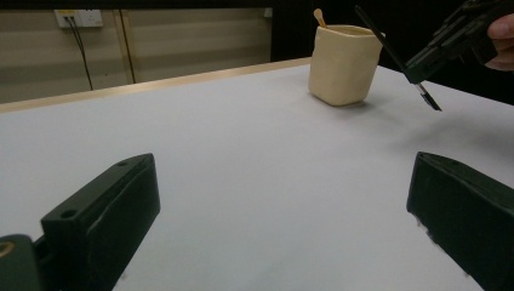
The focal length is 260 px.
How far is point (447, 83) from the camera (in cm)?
85.2
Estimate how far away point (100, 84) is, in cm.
133.7
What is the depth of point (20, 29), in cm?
106.0
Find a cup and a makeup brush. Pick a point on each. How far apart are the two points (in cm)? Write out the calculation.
Cup: at (347, 44), depth ≈ 36.7 cm
Makeup brush: at (318, 15), depth ≈ 39.5 cm
Difference in the image plane ≈ 6.5 cm
Depth difference = 39.5 - 36.7 = 2.8 cm
Distance = √(difference in the image plane² + depth difference²) = √(6.5² + 2.8²) = 7.1 cm
